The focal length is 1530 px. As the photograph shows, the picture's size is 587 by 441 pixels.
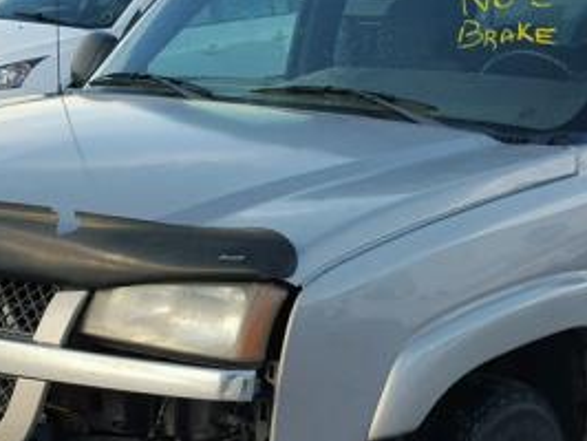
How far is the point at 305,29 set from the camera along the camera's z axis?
4.46 m

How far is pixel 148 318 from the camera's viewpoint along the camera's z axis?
9.16 ft

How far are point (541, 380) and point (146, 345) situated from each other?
53.6 inches

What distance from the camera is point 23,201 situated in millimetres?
3069

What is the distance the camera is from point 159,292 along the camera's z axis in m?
2.79

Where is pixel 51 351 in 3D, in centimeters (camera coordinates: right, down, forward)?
(-44, 24, 280)

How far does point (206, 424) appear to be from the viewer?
286 cm

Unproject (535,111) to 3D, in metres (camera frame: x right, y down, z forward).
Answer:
(0.62, -0.28, 3.96)

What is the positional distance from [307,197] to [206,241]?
1.45 feet

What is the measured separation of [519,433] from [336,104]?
109 cm

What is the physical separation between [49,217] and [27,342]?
238 millimetres

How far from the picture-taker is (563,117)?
12.9ft

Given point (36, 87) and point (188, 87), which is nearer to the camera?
point (188, 87)

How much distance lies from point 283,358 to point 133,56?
2.11 metres

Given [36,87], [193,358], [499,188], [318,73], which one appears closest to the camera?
[193,358]

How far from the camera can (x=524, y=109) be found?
3963 millimetres

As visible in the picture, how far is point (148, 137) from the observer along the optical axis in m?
3.67

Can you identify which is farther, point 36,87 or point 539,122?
point 36,87

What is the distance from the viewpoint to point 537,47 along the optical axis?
408cm

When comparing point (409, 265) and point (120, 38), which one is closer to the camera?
point (409, 265)

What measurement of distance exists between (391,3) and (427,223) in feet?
4.38

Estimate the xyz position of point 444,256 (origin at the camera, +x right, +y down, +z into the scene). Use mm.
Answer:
(308, 74, 3116)

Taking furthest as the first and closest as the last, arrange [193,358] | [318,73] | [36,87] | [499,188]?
[36,87], [318,73], [499,188], [193,358]
